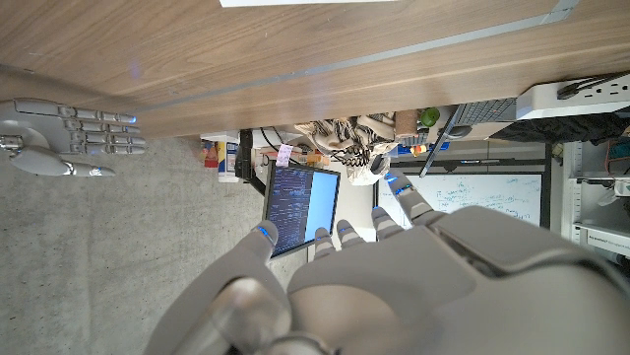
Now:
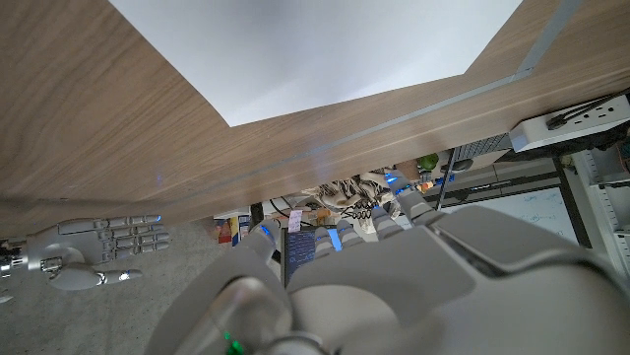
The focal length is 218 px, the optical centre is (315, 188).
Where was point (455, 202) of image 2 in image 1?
[442, 172]
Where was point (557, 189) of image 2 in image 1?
[539, 176]
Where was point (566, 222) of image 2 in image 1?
[536, 207]
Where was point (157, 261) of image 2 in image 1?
[140, 172]
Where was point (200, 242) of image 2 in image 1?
[185, 161]
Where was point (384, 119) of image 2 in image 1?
[396, 44]
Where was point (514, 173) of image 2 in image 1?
[505, 153]
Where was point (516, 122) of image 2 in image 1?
[528, 86]
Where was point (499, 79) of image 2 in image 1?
[531, 16]
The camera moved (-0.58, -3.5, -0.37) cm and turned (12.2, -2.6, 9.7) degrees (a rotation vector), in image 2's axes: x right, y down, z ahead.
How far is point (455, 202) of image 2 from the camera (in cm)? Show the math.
In image 1: (442, 172)
Lens distortion: small
With the camera's turn undone = (442, 172) rotated by (-12.2, 2.6, -9.7) degrees = (454, 196)
Disparity in y = 196 - 202 = -6 px, too small to triangulate
Depth by eye ~ 179.2 cm
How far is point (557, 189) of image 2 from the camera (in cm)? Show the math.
In image 1: (539, 176)
Lens distortion: small
With the camera's turn undone = (539, 176) rotated by (-12.2, 2.6, -9.7) degrees = (557, 183)
Disparity in y = 183 - 189 = -6 px, too small to triangulate
Depth by eye ~ 153.2 cm
